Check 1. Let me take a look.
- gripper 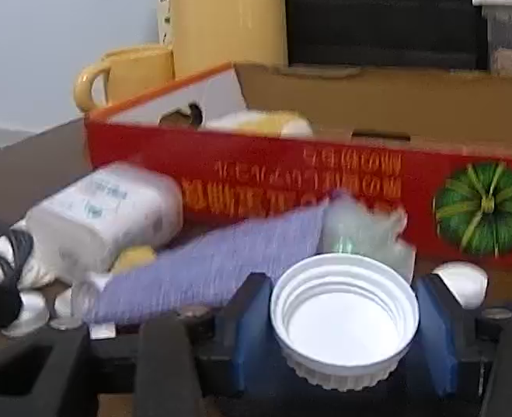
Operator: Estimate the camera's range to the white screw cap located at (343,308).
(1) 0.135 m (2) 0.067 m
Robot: (1)
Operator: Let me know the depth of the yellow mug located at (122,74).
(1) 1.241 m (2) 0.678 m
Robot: (2)
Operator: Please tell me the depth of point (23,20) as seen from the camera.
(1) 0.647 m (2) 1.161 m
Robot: (2)
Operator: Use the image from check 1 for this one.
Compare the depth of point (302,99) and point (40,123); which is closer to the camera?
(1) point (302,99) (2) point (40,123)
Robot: (1)
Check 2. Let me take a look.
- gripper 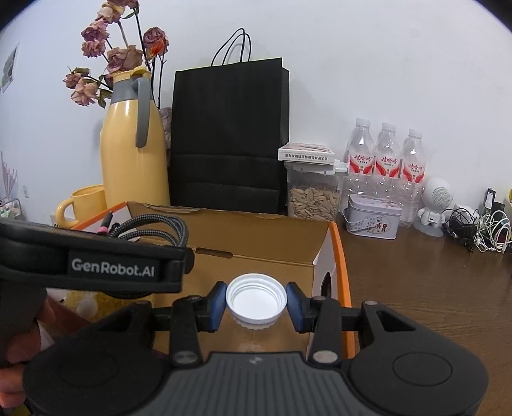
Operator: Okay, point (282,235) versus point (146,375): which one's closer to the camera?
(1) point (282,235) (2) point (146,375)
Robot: (2)
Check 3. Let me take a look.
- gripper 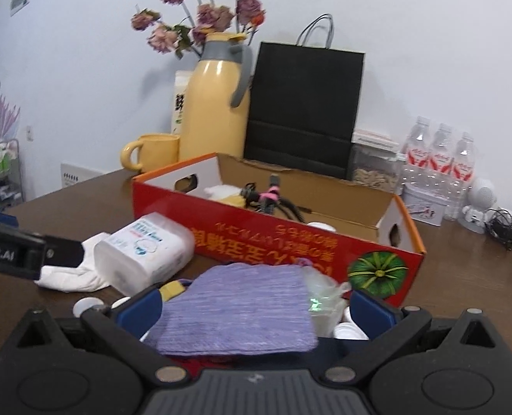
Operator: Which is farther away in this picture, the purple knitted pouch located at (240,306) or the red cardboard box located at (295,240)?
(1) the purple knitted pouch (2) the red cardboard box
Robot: (2)
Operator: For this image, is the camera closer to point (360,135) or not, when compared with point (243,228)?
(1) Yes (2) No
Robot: (2)
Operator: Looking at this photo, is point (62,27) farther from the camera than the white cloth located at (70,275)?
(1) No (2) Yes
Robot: (2)
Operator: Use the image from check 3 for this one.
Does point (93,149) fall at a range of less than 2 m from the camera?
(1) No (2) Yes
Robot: (2)
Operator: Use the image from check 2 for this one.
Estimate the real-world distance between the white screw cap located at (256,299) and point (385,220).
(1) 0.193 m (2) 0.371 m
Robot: (2)
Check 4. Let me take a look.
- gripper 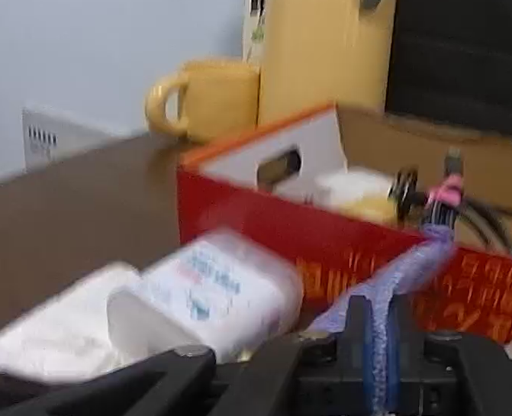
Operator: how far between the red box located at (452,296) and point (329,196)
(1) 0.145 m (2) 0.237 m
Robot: (1)
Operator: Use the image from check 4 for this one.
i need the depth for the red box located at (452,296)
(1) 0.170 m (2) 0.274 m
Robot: (2)
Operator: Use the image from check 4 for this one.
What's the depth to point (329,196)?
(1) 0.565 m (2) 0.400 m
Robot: (2)
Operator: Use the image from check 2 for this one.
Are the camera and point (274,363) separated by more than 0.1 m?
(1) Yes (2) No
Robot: (2)
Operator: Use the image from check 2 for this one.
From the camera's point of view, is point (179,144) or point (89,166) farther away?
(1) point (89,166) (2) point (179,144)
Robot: (1)
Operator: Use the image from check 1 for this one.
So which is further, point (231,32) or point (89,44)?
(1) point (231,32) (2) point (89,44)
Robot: (2)
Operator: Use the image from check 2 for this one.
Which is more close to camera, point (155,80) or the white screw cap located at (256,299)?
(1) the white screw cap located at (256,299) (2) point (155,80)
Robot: (1)
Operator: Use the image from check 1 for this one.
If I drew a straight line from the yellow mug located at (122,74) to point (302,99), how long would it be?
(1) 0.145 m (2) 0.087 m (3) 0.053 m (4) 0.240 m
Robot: (4)
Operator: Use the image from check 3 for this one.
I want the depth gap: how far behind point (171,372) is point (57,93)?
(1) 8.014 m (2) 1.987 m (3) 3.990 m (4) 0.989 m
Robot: (4)
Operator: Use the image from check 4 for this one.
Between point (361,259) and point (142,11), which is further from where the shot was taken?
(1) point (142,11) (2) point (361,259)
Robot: (1)
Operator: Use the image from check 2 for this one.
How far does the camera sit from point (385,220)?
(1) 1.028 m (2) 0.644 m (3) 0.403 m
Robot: (3)
